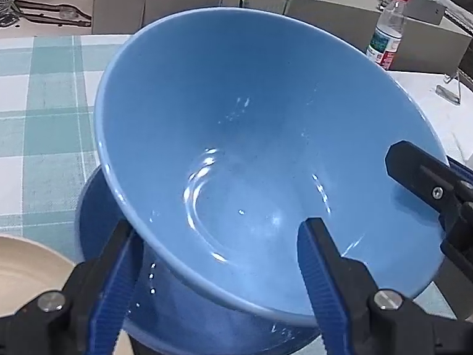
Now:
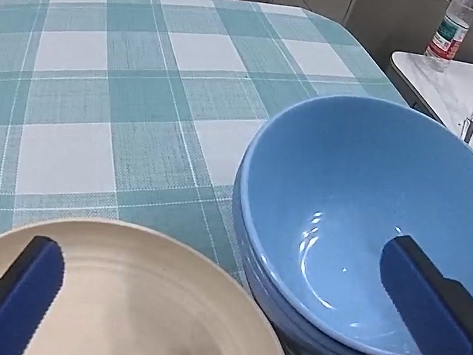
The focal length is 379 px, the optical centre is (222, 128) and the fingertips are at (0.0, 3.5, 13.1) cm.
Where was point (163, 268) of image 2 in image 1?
[45, 274]
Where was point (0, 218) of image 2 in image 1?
out of view
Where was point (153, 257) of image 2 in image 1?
[36, 265]
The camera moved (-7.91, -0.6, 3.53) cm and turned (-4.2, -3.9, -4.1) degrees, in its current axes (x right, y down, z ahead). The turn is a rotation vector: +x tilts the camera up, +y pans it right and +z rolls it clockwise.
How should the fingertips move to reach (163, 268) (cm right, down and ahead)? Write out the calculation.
In image 1: (45, 274)
Lens distortion: too large to triangulate
Depth ≈ 20.9 cm
Right of the camera ≈ -3.4 cm
Down from the camera ≈ 8.2 cm
From the fingertips = (right, down, depth) - fingertips = (-3.4, 8.2, 20.9) - (0.0, 3.5, 13.1) = (-3.4, 4.7, 7.8) cm
Would closing now pinch that exact spot? no
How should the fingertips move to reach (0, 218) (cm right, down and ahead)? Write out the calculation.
In image 1: out of view, so can't triangulate
Depth ≈ 22.7 cm
Right of the camera ≈ -15.5 cm
Down from the camera ≈ 6.3 cm
From the fingertips = (right, down, depth) - fingertips = (-15.5, 6.3, 22.7) - (0.0, 3.5, 13.1) = (-15.5, 2.8, 9.6) cm
Would closing now pinch that exact spot? no
